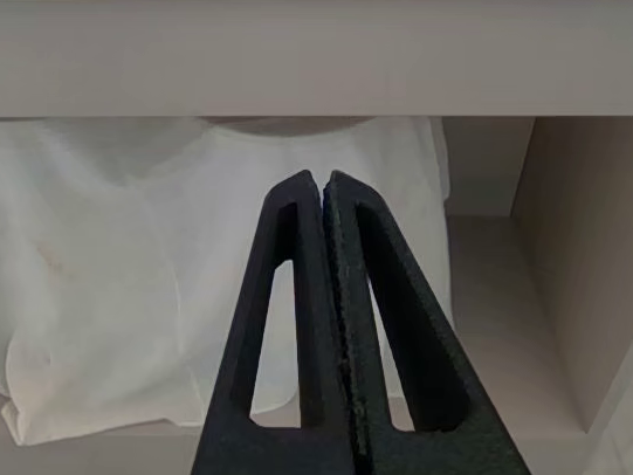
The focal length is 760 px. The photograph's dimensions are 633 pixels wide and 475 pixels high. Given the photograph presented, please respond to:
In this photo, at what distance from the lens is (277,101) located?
495 millimetres

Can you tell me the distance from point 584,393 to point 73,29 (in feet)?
2.040

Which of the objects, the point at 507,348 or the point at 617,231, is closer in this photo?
the point at 617,231

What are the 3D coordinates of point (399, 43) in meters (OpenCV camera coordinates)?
(0.050, -0.120, 0.470)

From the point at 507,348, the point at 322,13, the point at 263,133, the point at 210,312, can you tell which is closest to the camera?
the point at 322,13

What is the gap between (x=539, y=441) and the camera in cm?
79.8

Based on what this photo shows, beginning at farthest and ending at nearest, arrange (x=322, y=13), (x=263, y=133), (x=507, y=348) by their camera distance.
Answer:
(x=507, y=348)
(x=263, y=133)
(x=322, y=13)

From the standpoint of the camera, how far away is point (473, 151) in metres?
0.965

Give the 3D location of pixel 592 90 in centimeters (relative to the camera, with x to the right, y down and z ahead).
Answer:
(18.0, -9.7, 50.8)

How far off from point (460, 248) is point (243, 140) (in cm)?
43.4

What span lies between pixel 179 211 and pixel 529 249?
48.1 cm

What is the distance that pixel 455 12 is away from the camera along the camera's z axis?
0.457 metres

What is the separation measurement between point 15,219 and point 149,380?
0.688ft

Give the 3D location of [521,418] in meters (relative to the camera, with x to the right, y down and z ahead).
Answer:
(0.212, 0.191, 0.806)

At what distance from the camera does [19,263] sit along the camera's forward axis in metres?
0.706

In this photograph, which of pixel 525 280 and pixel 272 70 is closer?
pixel 272 70

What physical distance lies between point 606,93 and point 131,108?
12.44 inches

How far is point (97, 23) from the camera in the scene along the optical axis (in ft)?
1.474

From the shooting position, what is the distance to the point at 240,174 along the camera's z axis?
2.121ft

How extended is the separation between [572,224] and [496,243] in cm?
17.1

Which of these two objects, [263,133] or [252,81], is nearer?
[252,81]

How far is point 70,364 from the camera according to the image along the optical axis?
29.52 inches

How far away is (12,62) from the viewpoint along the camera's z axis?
465mm
